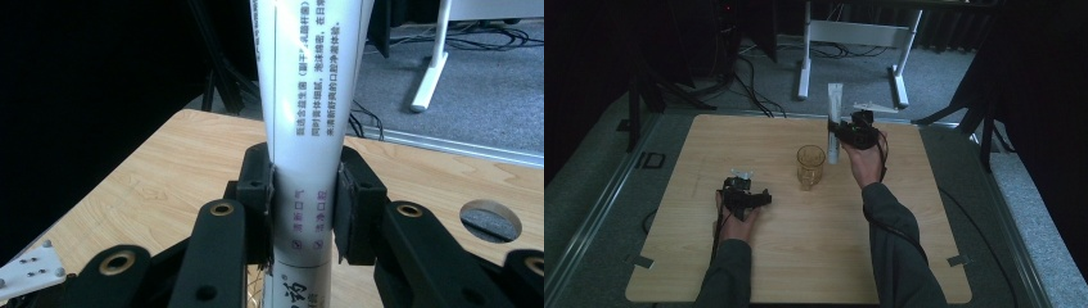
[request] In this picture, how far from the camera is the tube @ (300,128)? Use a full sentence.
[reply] The range from the camera to the tube @ (300,128) is 8.1 cm.
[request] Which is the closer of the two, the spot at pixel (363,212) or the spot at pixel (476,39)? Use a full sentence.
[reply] The spot at pixel (363,212) and the spot at pixel (476,39) differ in depth, and the closer of them is the spot at pixel (363,212).
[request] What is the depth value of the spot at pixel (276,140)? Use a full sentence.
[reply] The distance from the camera to the spot at pixel (276,140) is 8.4 cm.
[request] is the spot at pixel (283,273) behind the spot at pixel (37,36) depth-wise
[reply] nope
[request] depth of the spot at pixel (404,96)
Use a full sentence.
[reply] From the viewpoint of this photo, the spot at pixel (404,96) is 134.7 cm away.
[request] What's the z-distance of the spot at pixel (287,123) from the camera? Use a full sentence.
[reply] Seen from the camera, the spot at pixel (287,123) lies at a depth of 8.1 cm.
